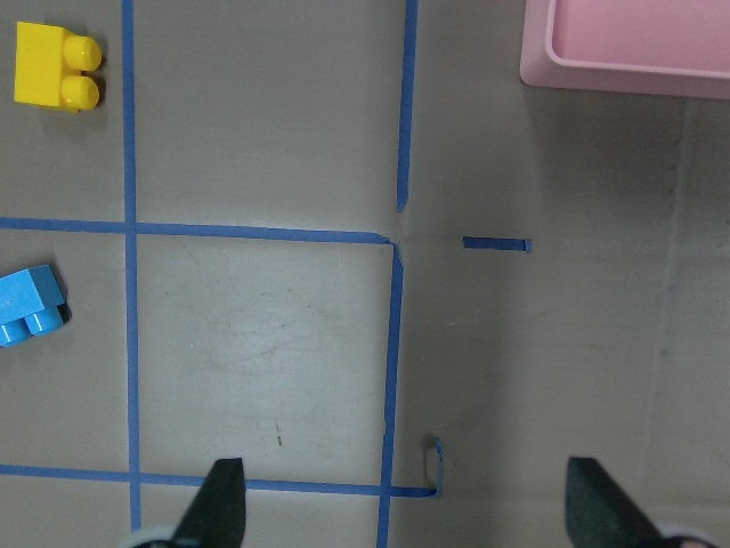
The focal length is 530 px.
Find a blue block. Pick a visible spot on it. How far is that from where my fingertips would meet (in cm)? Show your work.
Where the fingertips would meet: pixel (409, 466), depth ≈ 16.0 cm
Blue block: pixel (31, 296), depth ≈ 45.2 cm
Ahead = object depth − fingertip depth = 45.2 − 16.0 = 29.2 cm
Right of the fingertips ≈ -30.1 cm
Down from the fingertips ≈ -4.0 cm
Distance = √(ahead² + right² + down²) = √(29.2² + (-30.1)² + (-4.0)²) = 42.1 cm
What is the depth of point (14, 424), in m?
0.50
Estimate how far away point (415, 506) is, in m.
0.50
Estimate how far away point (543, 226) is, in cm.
46.3
